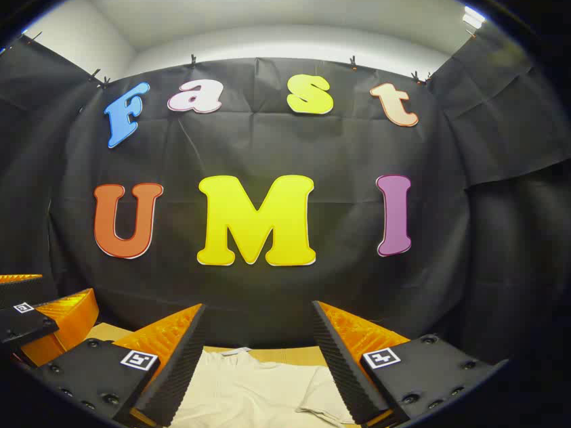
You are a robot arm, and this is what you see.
In three-dimensional space, how far apart are the surface at (87, 265) and the surface at (174, 74)? Report lengths in inches. Leave out the unit.
Answer:
41.2
How much further from the camera does the surface at (145, 104) appear to be than the surface at (87, 265)? Report lengths in inches. Leave out the unit.
Answer:
4.5
Depth to the surface at (256, 210), please. Report lengths in inches. Leave out the unit.
Answer:
26.4
How far from the camera would you say the surface at (174, 74) is? Report lengths in inches. Leave out the unit.
Answer:
28.4
